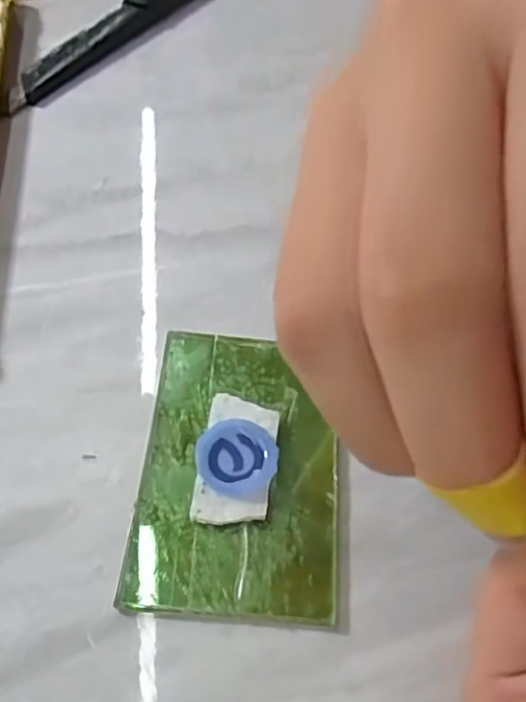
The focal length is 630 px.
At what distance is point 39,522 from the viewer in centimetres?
20.4

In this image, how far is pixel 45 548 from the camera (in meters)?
0.198

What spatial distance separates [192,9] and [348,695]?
33.0 centimetres

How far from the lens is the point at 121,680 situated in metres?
0.174

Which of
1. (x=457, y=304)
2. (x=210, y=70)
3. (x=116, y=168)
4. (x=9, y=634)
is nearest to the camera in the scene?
(x=457, y=304)

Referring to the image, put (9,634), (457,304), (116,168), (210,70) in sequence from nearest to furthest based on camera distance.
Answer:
(457,304), (9,634), (116,168), (210,70)

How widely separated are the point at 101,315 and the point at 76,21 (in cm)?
18.5

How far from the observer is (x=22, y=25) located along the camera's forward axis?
36.5 cm

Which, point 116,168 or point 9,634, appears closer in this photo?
point 9,634

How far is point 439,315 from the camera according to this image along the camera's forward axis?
0.288 feet

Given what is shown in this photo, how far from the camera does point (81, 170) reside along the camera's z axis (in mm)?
297

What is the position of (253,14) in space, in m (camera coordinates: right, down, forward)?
(-0.007, -0.160, 0.362)

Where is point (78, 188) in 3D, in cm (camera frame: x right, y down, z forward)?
(-8.2, -6.6, 29.2)

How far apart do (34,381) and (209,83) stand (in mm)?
174

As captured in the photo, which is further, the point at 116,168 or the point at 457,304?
the point at 116,168

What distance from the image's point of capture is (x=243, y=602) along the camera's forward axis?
0.608 feet

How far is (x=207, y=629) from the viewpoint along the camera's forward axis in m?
0.183

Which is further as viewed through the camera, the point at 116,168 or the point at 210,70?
the point at 210,70

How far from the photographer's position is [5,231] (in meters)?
0.280

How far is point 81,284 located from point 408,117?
0.623 feet

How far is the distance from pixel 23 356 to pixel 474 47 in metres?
0.194

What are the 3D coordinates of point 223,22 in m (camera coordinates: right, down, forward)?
(-0.022, -0.155, 0.356)
